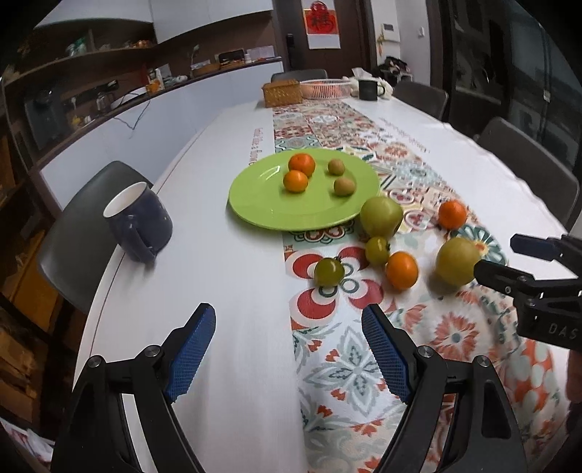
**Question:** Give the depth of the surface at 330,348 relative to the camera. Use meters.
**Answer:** Roughly 0.169 m from the viewpoint.

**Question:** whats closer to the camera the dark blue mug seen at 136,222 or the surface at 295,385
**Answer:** The surface at 295,385 is in front.

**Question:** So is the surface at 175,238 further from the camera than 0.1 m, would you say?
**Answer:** yes

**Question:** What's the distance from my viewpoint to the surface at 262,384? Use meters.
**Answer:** Roughly 0.155 m.

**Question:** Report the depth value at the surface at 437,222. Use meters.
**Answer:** Roughly 0.245 m from the viewpoint.

